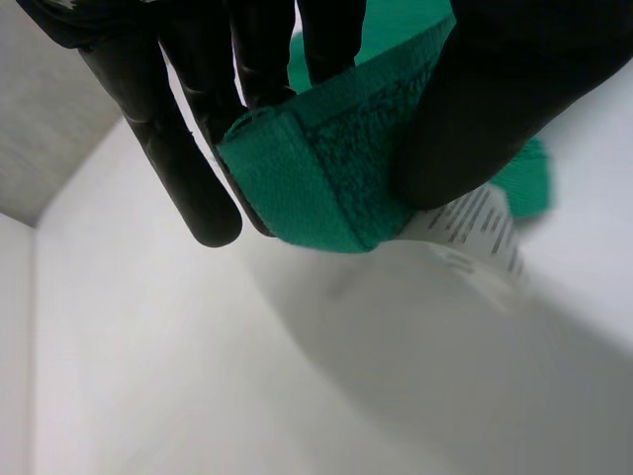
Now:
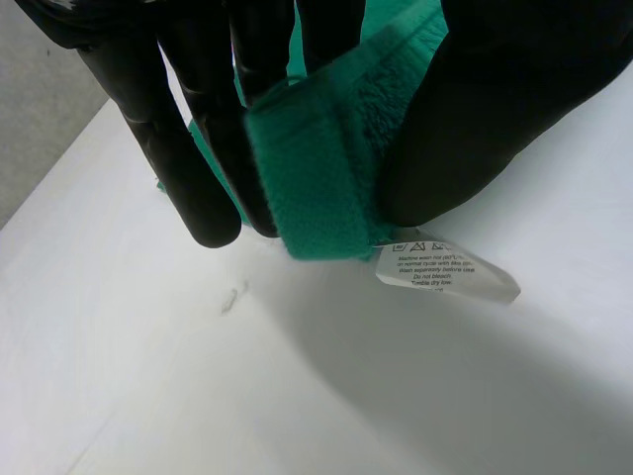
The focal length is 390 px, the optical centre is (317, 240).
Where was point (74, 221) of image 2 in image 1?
[138, 179]
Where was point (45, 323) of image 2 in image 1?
[105, 287]
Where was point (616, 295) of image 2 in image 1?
out of view
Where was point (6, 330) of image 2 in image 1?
[65, 290]
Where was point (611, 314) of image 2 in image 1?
out of view
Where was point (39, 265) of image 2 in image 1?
[100, 225]
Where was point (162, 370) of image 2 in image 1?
[247, 360]
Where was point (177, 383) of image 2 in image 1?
[268, 380]
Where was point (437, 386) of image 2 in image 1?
out of view
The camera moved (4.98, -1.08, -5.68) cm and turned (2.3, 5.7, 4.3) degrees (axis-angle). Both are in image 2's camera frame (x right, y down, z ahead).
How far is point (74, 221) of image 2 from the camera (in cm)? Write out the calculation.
Same point in image 1: (138, 179)
Lens distortion: small
Corrected for the turn = (138, 179) rotated by (-2.3, -5.7, -4.3) degrees = (86, 208)
Disparity in y = 208 − 221 = -13 px
Pixels from centre = 208 − 240 = -32 px
Depth = (focal length × move down − pixels from centre × move ahead) / disparity = (390 × (-1.08) − (-32) × (-5.68)) / (-13) = (-421.2 − 181.76) / (-13) = -602.96 / (-13) = 46.4 cm
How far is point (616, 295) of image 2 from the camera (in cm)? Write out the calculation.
Same point in image 1: out of view, so can't triangulate
Depth by eye ≈ 14.1 cm
